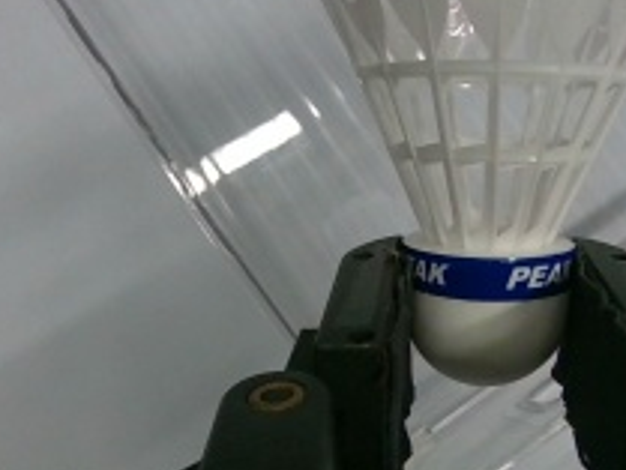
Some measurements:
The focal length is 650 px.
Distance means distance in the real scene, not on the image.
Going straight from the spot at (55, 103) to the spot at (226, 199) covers 2.4 inches.
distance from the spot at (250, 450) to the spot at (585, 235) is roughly 6.7 inches
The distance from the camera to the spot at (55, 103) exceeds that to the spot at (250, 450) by 6.1 inches.
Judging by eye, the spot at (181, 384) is 7.9 inches from the camera.
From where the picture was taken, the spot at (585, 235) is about 8.0 inches away.
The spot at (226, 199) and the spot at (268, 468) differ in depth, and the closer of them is the spot at (268, 468).
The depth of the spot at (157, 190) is 8.4 inches.
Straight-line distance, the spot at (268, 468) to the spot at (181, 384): 5.8 inches.
